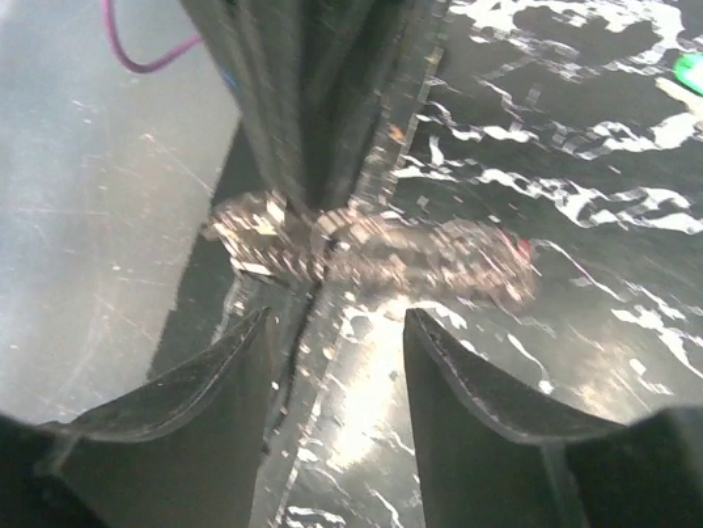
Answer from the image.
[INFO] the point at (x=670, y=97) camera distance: 34.5 cm
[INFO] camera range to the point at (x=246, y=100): 14.9 cm
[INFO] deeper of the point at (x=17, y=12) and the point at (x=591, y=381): the point at (x=17, y=12)
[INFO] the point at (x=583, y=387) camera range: 33.9 cm
